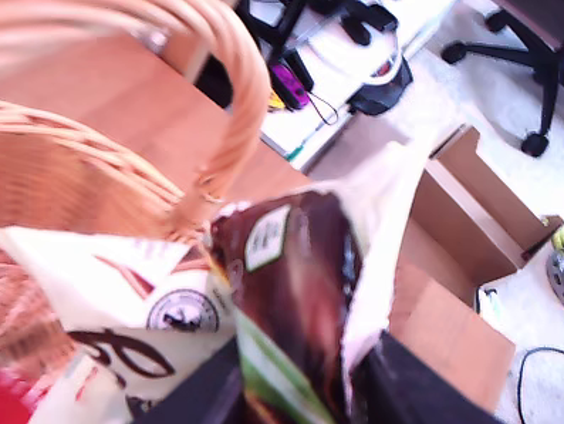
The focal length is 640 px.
**Let me know whether the spot at (x=334, y=326) is farther from the camera than 4 cm. Write 1 for yes and 0 for no.**
1

**Let me know whether the spot at (x=101, y=81) is farther from the camera than 30 cm. Write 1 for yes and 0 for no.**
1

**Let me know whether the spot at (x=122, y=222) is farther from the camera than 20 cm. Write 1 for yes and 0 for no.**
1

**Let me know whether the spot at (x=199, y=161) is farther from the camera than 20 cm. Write 1 for yes and 0 for no.**
1

**Let me know whether the spot at (x=434, y=246) is farther from the camera than 70 cm. Write 1 for yes and 0 for no.**
1

